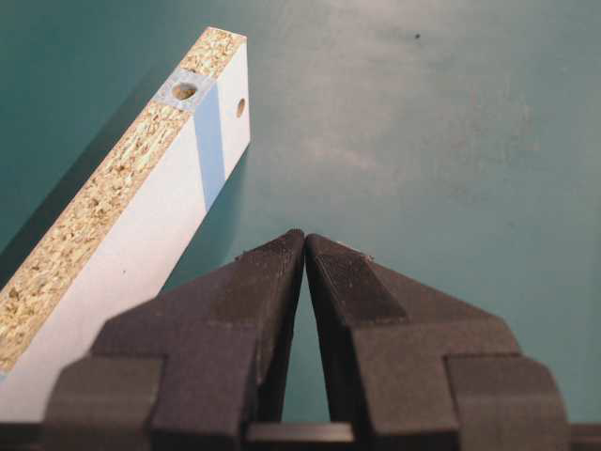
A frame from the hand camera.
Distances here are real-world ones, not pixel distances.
Could you work out the distance between the point at (348,190) and the point at (80,117)? Answer in a sentence. As the crow flies, the point at (348,190) to the point at (80,117) is 10.8 cm.
Depth of the point at (345,215) from the viewer? Tell me briefly. The point at (345,215) is at a depth of 21.7 cm.
Checking: how far is the point at (519,165) from my camera right now? Answer in a sentence. Looking through the camera, the point at (519,165) is about 23.2 cm away.
Work out how far the point at (379,163) is from the camera's viewpoint. Tell me briefly. The depth at the point at (379,163) is 23.0 cm.
At what distance from the camera does the point at (113,114) appear? Answer in a sentence. From the viewpoint of this photo, the point at (113,114) is 23.4 cm away.
What's the depth to the point at (42,58)? Answer in a sentence. Looking through the camera, the point at (42,58) is about 24.7 cm away.
